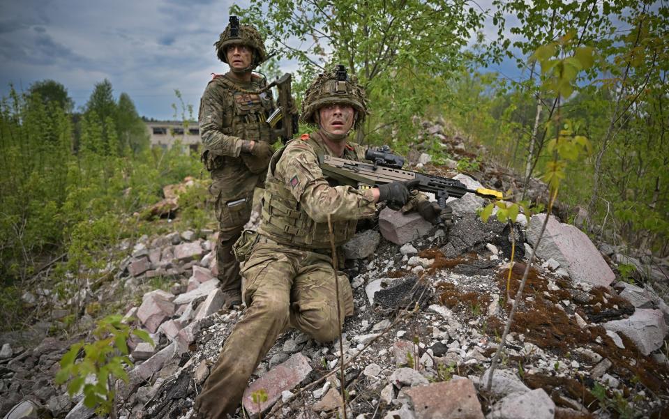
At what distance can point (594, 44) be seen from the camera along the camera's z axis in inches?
169

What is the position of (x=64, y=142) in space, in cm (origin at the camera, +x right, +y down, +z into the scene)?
(-516, -128, 724)

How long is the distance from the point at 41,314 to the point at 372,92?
17.4 feet

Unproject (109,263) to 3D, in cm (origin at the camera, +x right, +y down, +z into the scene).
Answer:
(-379, 90, 637)

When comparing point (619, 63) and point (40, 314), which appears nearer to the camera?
point (619, 63)

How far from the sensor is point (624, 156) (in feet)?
16.8

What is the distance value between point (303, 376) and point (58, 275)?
3.91 m

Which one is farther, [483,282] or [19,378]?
[19,378]

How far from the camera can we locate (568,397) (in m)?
2.08

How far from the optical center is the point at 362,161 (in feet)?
11.5

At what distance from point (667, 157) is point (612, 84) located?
1281 millimetres

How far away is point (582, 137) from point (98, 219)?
5.24 metres

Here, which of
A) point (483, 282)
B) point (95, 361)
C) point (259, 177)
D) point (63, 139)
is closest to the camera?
point (95, 361)

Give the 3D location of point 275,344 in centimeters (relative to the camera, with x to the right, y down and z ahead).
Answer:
(-50, 114, 321)

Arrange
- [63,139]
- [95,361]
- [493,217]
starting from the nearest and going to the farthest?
[95,361] < [493,217] < [63,139]

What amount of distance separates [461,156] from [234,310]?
14.4 ft

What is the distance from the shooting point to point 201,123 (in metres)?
4.11

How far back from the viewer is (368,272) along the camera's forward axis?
3.64 m

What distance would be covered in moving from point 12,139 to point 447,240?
7497mm

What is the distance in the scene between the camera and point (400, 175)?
3334 mm

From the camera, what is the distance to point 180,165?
9945 millimetres

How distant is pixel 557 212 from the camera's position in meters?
4.55

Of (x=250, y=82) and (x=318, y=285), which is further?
(x=250, y=82)
